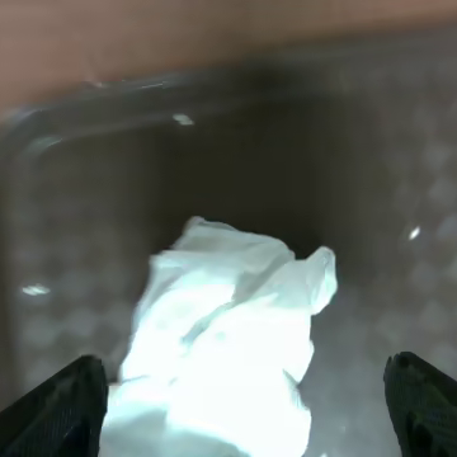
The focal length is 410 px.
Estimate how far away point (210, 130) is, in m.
0.192
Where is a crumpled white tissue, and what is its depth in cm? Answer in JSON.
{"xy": [232, 316], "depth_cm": 15.6}
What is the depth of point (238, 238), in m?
0.175
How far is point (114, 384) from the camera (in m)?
0.172
